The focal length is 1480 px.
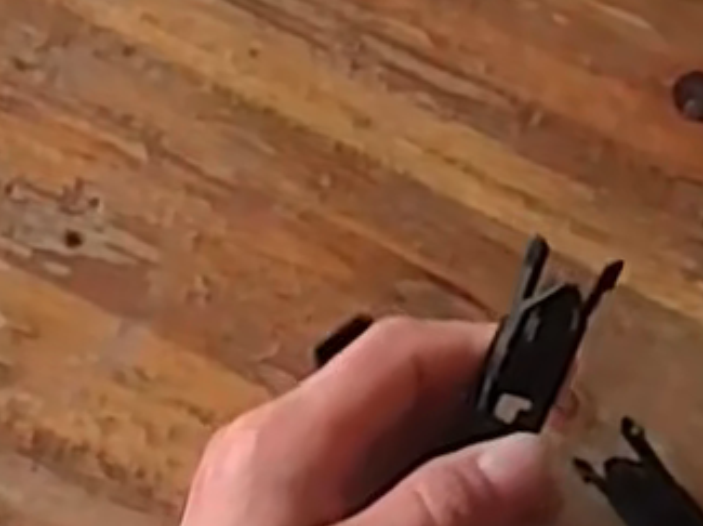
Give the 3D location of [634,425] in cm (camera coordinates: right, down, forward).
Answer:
(7.3, 4.2, 38.4)

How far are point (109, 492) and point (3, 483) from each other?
1.07 inches

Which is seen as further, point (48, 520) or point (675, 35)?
point (675, 35)

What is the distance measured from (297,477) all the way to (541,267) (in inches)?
2.67

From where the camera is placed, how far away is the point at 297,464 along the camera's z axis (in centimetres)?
31.0

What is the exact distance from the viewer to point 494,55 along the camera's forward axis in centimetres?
41.9

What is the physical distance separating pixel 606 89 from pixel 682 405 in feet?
0.30

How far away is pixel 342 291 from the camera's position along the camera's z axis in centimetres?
39.8

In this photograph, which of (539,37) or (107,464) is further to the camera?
(539,37)

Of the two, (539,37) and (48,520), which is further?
(539,37)

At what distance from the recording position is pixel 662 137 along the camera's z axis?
1.365ft

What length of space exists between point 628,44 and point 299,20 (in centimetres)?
9.3

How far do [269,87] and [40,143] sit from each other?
65mm

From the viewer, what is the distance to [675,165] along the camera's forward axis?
1.361 ft

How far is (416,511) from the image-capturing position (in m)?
0.30

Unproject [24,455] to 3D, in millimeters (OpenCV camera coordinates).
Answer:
(-84, 50, 378)

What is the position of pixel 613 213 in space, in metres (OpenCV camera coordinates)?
(0.072, -0.014, 0.409)

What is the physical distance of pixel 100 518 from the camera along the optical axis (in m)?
0.38

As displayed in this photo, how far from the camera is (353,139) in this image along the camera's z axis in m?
0.41

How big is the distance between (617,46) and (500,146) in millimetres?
45

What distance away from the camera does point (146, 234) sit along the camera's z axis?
0.40 metres
